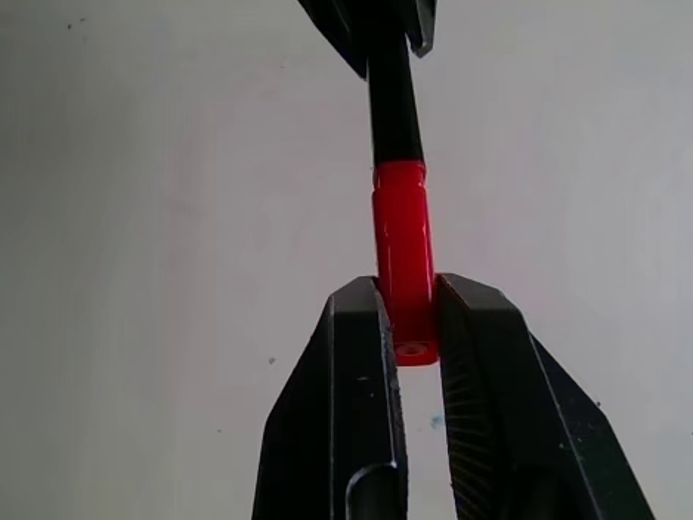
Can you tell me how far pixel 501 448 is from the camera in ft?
0.20

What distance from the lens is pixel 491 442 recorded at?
0.06 metres

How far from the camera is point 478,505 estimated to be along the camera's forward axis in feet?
0.22

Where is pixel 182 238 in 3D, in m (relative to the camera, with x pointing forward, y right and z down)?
(0.212, -0.060, -0.008)

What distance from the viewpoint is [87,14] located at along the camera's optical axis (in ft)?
0.93

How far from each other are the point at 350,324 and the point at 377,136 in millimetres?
51

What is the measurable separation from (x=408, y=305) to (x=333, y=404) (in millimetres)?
37

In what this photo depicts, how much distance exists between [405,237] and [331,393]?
4.2cm

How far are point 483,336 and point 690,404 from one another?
0.482 ft

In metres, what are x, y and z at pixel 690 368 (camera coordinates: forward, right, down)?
(0.191, 0.111, 0.035)

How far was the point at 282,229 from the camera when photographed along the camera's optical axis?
21.5cm

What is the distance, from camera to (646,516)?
0.189ft

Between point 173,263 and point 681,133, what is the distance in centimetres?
21.7

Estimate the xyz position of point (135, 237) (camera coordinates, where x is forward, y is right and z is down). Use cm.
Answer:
(21.1, -7.8, -0.8)

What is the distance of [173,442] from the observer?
17.0 cm

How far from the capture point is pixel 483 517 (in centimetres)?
6.5

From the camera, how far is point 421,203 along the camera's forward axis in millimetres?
105

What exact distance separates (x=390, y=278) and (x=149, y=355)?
4.52 inches
